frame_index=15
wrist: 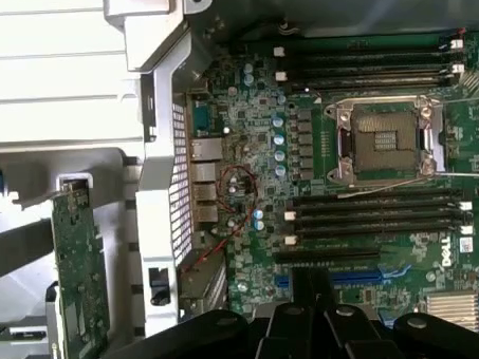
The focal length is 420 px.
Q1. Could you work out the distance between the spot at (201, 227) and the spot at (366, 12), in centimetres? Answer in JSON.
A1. {"estimate_cm": 21.1}

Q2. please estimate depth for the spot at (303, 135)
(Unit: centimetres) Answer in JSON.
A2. {"estimate_cm": 34.8}

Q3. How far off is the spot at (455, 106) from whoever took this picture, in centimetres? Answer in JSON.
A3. {"estimate_cm": 34.0}

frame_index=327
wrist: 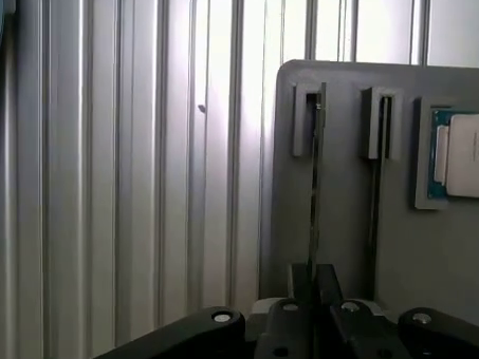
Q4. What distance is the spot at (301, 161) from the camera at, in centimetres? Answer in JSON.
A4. {"estimate_cm": 22.0}

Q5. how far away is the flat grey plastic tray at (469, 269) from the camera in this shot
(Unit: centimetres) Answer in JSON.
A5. {"estimate_cm": 21.9}

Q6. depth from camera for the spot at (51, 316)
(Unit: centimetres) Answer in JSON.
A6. {"estimate_cm": 24.6}

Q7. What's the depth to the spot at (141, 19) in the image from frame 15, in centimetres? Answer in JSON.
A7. {"estimate_cm": 21.2}

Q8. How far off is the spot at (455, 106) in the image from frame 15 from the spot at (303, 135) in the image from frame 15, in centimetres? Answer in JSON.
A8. {"estimate_cm": 13.5}

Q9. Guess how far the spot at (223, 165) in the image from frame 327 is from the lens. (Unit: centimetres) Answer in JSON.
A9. {"estimate_cm": 23.0}

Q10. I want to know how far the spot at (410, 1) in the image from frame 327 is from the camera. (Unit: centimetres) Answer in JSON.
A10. {"estimate_cm": 21.2}

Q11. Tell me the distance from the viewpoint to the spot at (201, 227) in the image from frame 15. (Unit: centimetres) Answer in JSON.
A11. {"estimate_cm": 35.3}

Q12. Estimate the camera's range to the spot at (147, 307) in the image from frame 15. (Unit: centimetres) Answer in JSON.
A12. {"estimate_cm": 21.9}

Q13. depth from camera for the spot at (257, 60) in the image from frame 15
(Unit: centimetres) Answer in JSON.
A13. {"estimate_cm": 35.3}

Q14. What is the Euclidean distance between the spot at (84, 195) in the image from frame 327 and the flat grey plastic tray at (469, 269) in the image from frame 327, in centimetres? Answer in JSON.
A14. {"estimate_cm": 21.5}

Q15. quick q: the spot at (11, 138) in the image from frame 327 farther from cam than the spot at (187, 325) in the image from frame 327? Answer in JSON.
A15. {"estimate": true}

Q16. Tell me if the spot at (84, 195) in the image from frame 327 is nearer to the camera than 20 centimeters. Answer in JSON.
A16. {"estimate": false}

